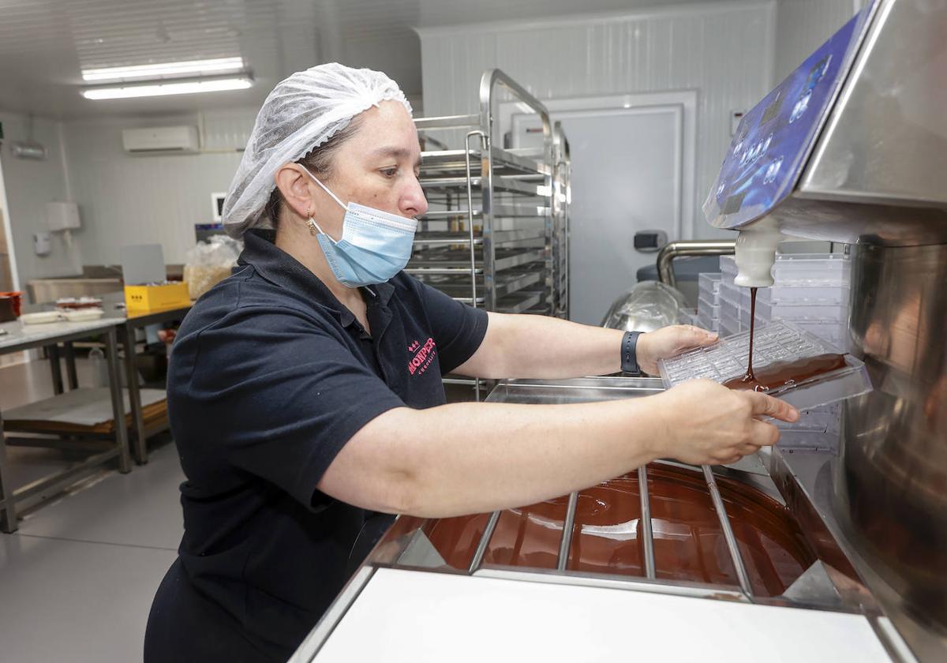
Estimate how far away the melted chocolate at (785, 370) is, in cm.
79.6
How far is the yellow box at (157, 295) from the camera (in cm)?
362.7
